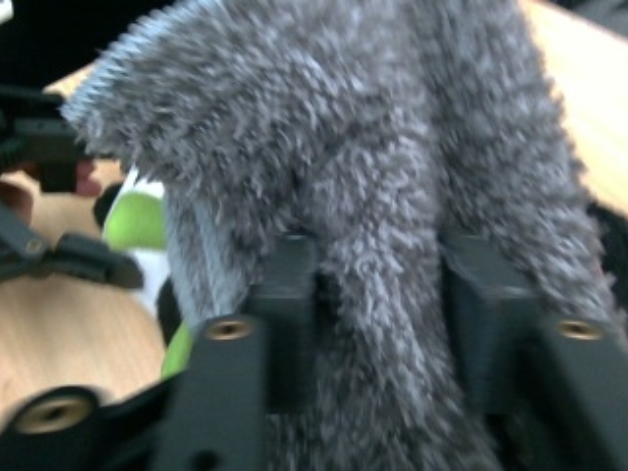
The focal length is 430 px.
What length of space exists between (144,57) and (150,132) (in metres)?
0.015

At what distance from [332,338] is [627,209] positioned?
236 millimetres

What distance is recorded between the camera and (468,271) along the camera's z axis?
3.04 inches

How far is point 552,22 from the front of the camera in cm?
32.9

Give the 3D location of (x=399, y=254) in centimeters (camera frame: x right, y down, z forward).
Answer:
(1.7, 0.4, 8.2)

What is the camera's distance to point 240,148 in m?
0.091

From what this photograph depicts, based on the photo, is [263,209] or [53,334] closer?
[263,209]

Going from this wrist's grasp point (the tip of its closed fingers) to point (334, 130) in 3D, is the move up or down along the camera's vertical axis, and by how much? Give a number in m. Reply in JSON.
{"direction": "up", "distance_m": 0.028}

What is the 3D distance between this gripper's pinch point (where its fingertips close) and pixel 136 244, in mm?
67

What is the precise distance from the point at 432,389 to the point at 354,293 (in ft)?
0.075

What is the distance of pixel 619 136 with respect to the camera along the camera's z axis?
0.261m

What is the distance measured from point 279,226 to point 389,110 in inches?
1.35

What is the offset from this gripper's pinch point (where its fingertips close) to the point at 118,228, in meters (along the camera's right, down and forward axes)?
(-0.069, -0.008, 0.008)

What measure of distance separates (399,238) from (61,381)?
0.245 meters

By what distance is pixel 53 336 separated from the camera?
267 millimetres

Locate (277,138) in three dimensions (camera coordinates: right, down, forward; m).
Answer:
(-0.007, -0.021, 0.091)

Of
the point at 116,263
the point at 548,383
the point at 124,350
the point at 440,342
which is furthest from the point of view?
the point at 124,350

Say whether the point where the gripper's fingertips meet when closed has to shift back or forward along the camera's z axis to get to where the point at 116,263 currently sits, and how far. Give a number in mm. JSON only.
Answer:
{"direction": "forward", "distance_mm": 81}

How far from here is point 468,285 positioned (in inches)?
2.95

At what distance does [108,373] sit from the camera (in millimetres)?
246

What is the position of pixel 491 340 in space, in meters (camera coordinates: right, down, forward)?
(0.030, 0.018, 0.069)

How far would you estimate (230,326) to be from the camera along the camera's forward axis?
7.0 cm

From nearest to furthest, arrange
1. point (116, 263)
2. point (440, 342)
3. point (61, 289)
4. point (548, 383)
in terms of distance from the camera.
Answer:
point (548, 383) → point (440, 342) → point (116, 263) → point (61, 289)

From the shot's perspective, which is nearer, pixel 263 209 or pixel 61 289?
pixel 263 209

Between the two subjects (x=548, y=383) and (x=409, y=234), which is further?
(x=409, y=234)

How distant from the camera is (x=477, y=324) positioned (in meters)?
0.072

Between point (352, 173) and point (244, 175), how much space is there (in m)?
0.023
